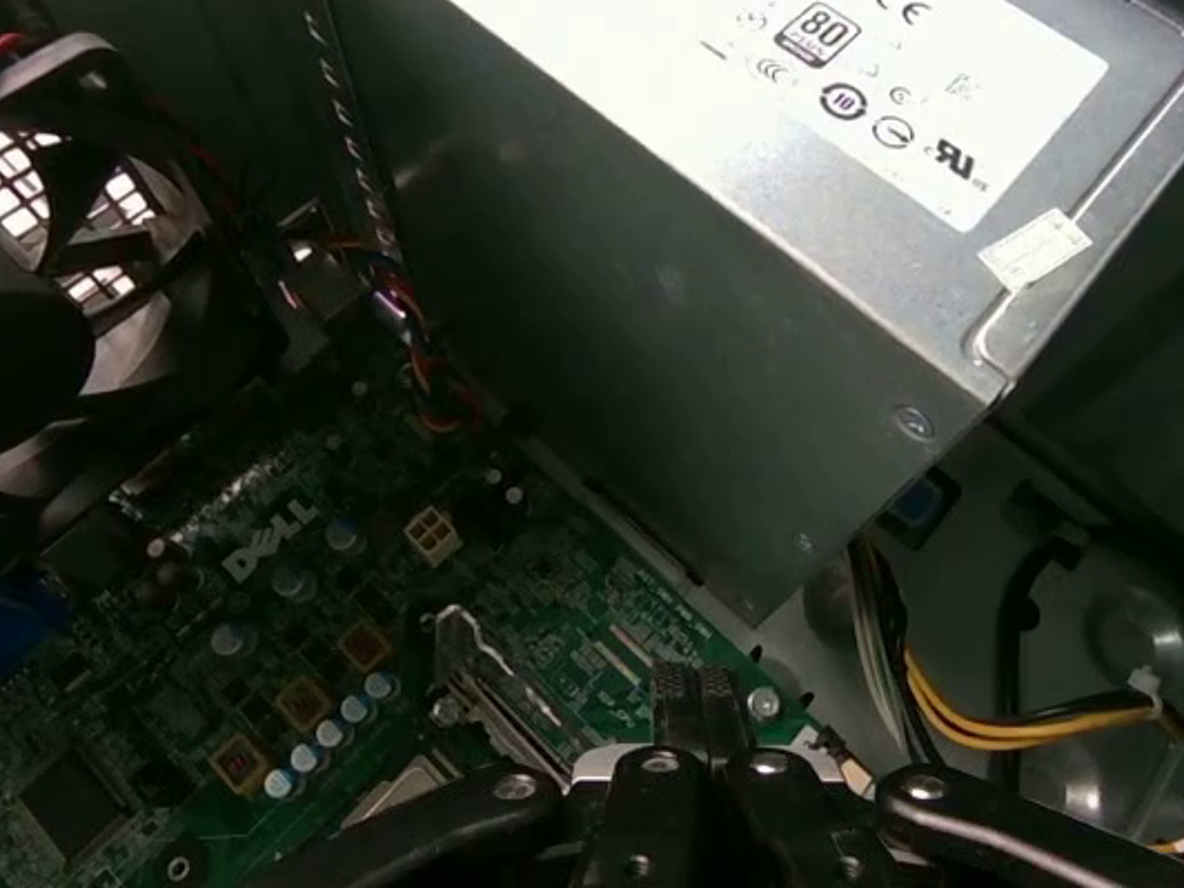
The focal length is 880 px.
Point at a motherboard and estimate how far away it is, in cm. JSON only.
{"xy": [341, 608], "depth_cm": 22.4}
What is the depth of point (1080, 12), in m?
0.134
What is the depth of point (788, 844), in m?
0.091
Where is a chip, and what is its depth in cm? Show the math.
Position in the image: (70, 800)
Opposite edges: (45, 768), (102, 842)
Span in pixels = sqrt((102 - 45)^2 + (842 - 768)^2) = 93 px
Actual span: about 2.2 cm
Depth = focal length * actual span / span in pixels = 880 * 2.2 / 93 = 20.8 cm
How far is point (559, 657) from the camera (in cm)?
22.3
